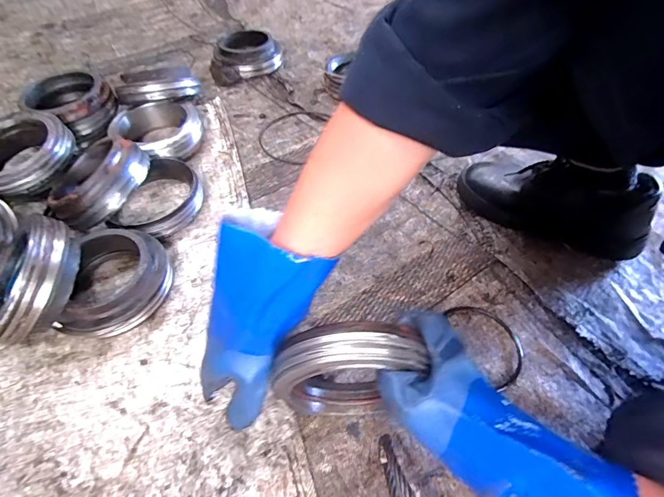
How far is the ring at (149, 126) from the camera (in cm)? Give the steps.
Edges: (108, 127), (204, 133)
Physical span ≈ 17.7 cm
Span in the image = √((204 − 108)² + (133 − 127)²) = 96 px
Focal length ≈ 390 px
Depth = focal length × physical span / span in the image = 390 × 17.7 / 96 = 71.9 cm
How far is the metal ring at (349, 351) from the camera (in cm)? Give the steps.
Edges: (272, 367), (430, 367)
Physical span ≈ 15.4 cm
Span in the image = 430 − 272 = 158 px
Depth = focal length × physical span / span in the image = 390 × 15.4 / 158 = 38.0 cm
